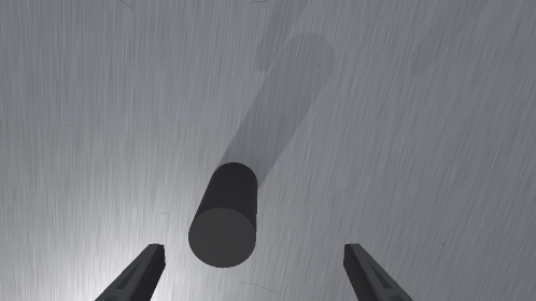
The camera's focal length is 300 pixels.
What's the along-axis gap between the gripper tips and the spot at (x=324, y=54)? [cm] 5 cm
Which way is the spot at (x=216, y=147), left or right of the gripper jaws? left
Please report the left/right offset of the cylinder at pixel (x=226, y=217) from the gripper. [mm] 11 mm left
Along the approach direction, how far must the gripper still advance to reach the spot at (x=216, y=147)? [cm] 6 cm
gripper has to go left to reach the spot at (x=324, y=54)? no
